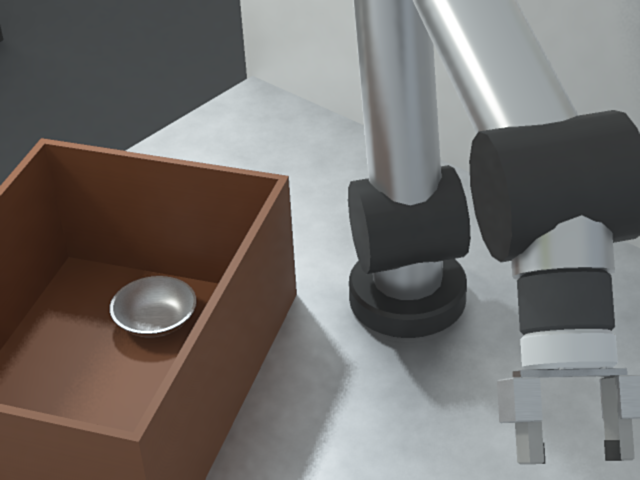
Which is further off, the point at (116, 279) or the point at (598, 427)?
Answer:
The point at (116, 279)
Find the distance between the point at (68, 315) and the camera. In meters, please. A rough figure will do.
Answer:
1.5 m
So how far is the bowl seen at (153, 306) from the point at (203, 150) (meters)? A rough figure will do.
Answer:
0.3 m
